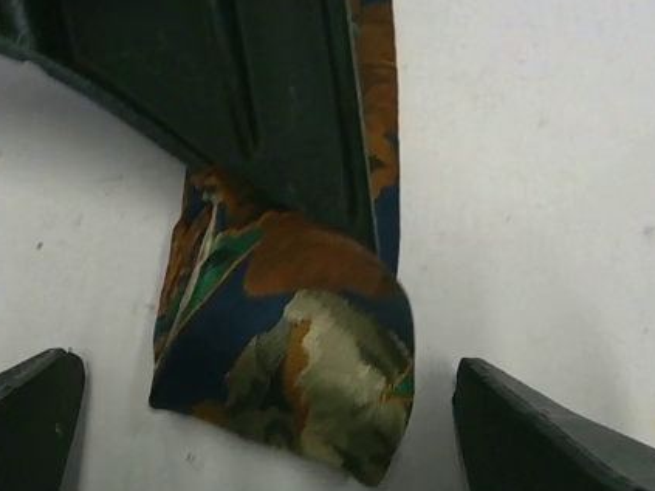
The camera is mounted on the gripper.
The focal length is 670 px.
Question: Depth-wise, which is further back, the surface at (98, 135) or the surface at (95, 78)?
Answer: The surface at (98, 135)

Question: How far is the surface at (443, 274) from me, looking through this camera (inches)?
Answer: Roughly 6.7 in

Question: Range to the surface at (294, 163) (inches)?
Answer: Roughly 5.3 in

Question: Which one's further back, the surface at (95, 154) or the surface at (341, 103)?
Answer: The surface at (95, 154)

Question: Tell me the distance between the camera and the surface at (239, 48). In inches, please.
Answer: Roughly 5.1 in

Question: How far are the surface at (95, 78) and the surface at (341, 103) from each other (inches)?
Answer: Roughly 1.9 in

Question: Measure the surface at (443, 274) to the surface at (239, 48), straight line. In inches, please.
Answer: Roughly 3.0 in

